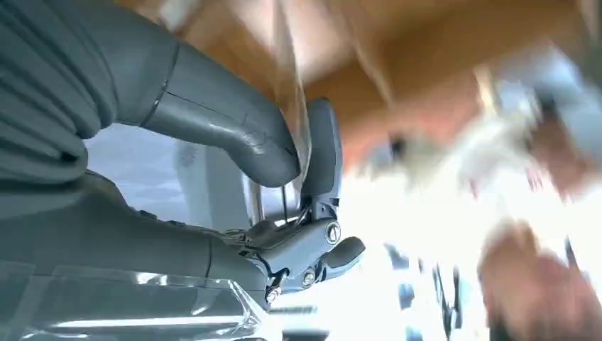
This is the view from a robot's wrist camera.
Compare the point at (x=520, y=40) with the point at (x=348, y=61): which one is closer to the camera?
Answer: the point at (x=520, y=40)
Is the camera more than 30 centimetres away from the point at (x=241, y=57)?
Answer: no
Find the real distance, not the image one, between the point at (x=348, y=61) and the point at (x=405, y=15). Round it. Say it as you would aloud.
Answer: five centimetres
